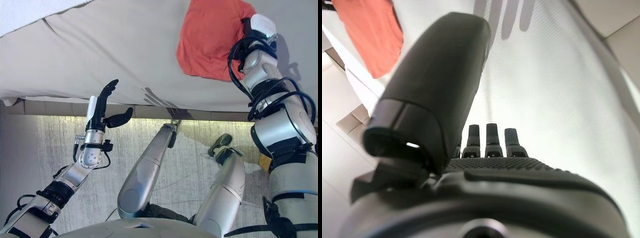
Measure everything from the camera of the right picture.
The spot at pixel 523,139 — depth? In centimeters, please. Maybe 32.9cm.
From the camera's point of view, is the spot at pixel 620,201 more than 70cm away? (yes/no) no
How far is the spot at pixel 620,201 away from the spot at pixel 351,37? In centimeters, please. I get 75.2cm.
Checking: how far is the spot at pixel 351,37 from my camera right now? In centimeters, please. Maybe 41.0cm.
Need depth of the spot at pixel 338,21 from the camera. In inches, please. Somewhere near 15.3in.
